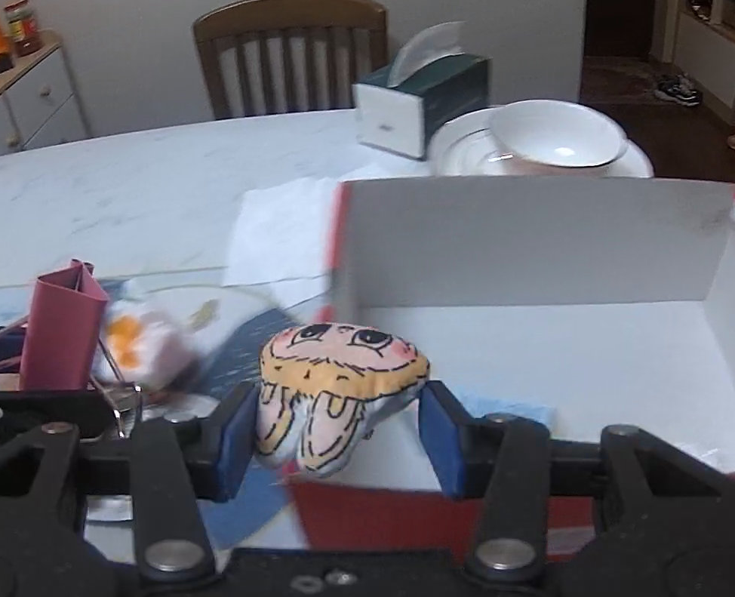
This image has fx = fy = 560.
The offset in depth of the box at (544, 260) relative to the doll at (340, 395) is 23.9 cm.
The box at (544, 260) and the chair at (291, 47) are 103.8 cm apart.
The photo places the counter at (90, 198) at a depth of 57.0 cm.
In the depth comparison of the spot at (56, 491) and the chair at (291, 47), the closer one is the spot at (56, 491).
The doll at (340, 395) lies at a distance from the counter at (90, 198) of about 54.6 cm.
